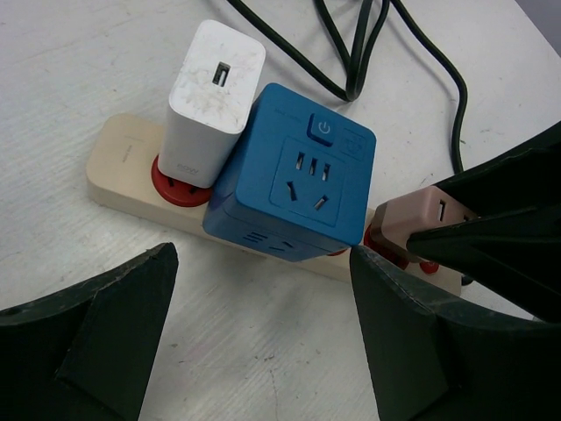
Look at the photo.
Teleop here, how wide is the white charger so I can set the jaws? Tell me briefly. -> The white charger is approximately 3.1 centimeters in width.
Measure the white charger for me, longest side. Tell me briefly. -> The longest side of the white charger is approximately 7.6 centimeters.
